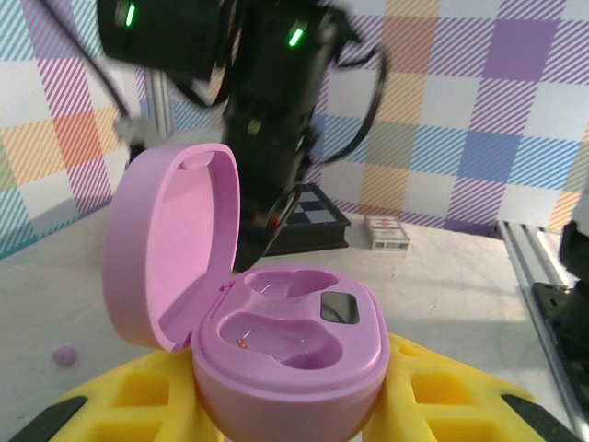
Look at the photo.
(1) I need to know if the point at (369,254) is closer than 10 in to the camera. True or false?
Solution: false
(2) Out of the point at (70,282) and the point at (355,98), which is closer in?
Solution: the point at (70,282)
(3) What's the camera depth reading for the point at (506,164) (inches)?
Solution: 25.5 in
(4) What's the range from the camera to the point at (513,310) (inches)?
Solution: 17.9 in
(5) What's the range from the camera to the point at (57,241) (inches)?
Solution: 22.1 in
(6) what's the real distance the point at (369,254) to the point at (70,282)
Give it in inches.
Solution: 16.7 in
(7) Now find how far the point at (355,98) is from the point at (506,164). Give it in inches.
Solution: 11.8 in
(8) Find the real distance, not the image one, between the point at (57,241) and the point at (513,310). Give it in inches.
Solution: 26.1 in
